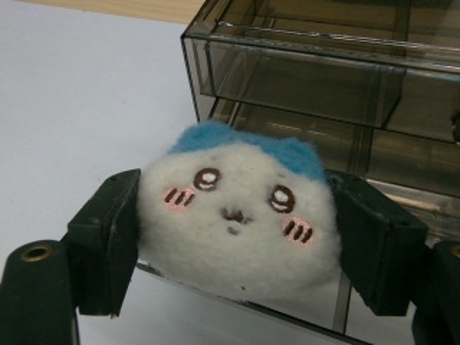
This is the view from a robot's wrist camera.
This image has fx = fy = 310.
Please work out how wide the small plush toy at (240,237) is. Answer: roughly 50 millimetres
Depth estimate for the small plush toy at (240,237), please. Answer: I'd say 70 millimetres.
